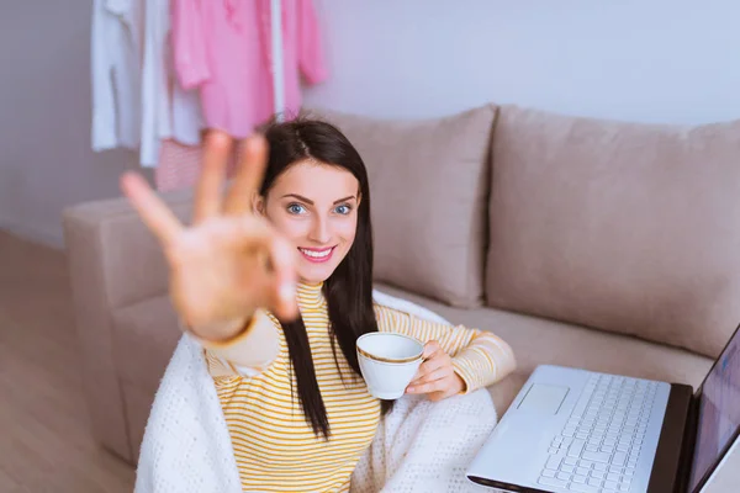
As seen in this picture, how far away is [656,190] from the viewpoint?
1.25 m

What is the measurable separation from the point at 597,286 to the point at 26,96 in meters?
3.16

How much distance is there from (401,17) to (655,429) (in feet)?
4.47

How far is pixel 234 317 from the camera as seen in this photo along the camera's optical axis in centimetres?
43

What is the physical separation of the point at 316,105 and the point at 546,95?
33.3 inches

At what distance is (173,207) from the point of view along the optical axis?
1.69 metres

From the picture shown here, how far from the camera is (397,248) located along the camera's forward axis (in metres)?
1.55

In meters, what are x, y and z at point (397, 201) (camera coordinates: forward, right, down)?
(1.54, 0.06, -0.10)

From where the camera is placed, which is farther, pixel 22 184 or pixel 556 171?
pixel 22 184

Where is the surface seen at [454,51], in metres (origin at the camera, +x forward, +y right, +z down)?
(1.81, 0.22, -0.52)

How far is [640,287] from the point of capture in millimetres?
1270

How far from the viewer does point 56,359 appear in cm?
220

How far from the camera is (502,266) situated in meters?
1.46

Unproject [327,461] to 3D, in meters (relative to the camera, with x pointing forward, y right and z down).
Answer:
(0.94, -0.06, 0.30)

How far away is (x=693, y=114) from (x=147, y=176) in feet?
7.03

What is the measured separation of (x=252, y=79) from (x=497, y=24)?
2.57 ft

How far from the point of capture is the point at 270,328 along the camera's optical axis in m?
0.67

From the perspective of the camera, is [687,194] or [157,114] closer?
[687,194]

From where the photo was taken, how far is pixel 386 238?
5.13 ft

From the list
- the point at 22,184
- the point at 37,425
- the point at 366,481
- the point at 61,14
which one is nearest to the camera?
the point at 366,481

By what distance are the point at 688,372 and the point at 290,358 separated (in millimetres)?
741

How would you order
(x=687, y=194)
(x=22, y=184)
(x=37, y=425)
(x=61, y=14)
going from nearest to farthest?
1. (x=687, y=194)
2. (x=37, y=425)
3. (x=61, y=14)
4. (x=22, y=184)
